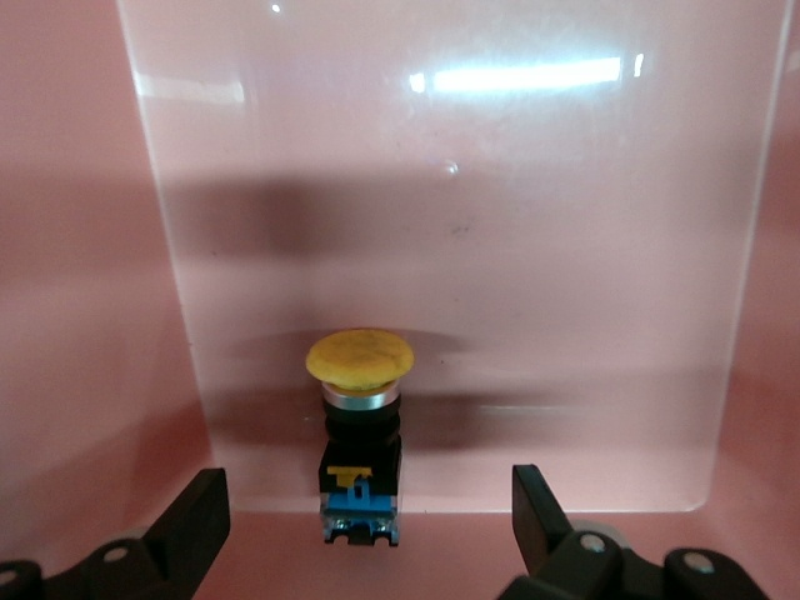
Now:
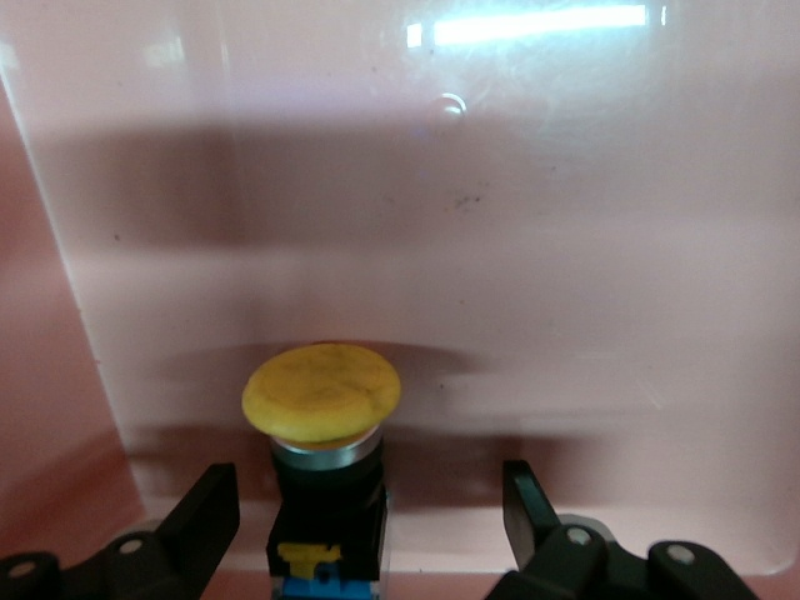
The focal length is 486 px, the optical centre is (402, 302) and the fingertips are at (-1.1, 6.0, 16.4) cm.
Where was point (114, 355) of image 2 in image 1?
[203, 339]
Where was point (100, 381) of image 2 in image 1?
[191, 359]
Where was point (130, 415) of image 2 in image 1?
[210, 384]
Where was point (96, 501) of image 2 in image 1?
[185, 444]
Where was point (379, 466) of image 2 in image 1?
[397, 416]
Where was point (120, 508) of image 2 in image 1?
[199, 452]
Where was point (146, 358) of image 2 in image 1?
[227, 341]
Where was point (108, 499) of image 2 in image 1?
[191, 445]
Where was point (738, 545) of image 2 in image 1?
[666, 487]
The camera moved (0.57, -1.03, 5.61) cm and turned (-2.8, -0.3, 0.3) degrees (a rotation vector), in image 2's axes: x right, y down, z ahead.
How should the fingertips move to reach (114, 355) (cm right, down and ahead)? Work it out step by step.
In image 1: (203, 339)
Lens distortion: small
Without the rotation = (203, 339) rotated by (2.8, 0.3, -0.3) degrees = (207, 316)
Parallax in x = 207 - 114 = 93 px
Pixels from centre = 207 - 402 = -195 px
Depth = (focal length * move right - pixels from centre * move ahead) / parallax = (486 * 0.57 - (-195) * 5.61) / 93 = (277.02 - (-1093.95)) / 93 = 1370.97 / 93 = 14.7 cm
Right of the camera = (x - centre x) * depth / focal length = (114 - 402) * 14.7 / 486 = -8.7 cm
Down from the camera = (y - centre y) * depth / focal length = (355 - 302) * 14.7 / 486 = 1.6 cm
Offset = (right, down, depth) - fingertips = (-8.7, 1.6, 14.7) - (-1.1, 6.0, 16.4) = (-7.6, -4.4, -1.7) cm
Is that point where the fingertips would close? no
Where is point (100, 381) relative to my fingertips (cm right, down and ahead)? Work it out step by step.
In image 1: (191, 359)
Lens distortion: small
Without the rotation = (191, 359) rotated by (2.8, 0.3, -0.3) degrees = (195, 336)
Parallax in x = 195 - 100 = 95 px
Pixels from centre = 195 - 402 = -207 px
Depth = (focal length * move right - pixels from centre * move ahead) / parallax = (486 * 0.57 - (-207) * 5.61) / 95 = (277.02 - (-1161.27)) / 95 = 1438.29 / 95 = 15.1 cm
Right of the camera ≈ -9.5 cm
Down from the camera ≈ 2.5 cm
Offset = (right, down, depth) - fingertips = (-9.5, 2.5, 15.1) - (-1.1, 6.0, 16.4) = (-8.4, -3.5, -1.3) cm
Is that point where the fingertips would close? no
